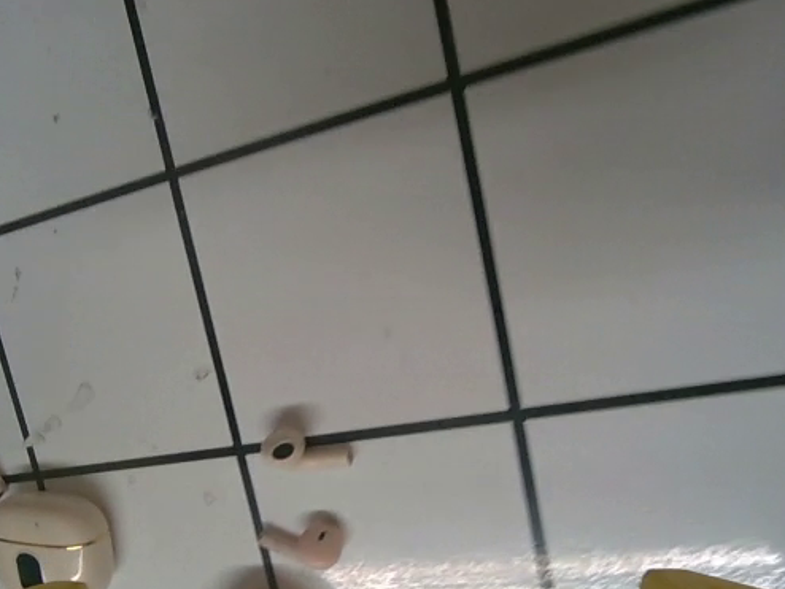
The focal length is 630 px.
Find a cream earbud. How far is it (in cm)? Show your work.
Pixel: (320, 543)
Endpoints: (295, 557), (313, 515)
Size in pixels = sqrt((313 - 295)^2 + (557 - 515)^2) = 46 px
Actual size: about 1.6 cm
Distance from the camera = focal length * actual size / size in pixels = 630 * 1.6 / 46 = 21.9 cm
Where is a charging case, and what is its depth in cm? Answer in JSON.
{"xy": [48, 535], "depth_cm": 24.2}
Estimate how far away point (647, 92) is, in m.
0.166
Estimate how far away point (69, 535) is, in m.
0.242
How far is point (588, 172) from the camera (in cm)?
17.5
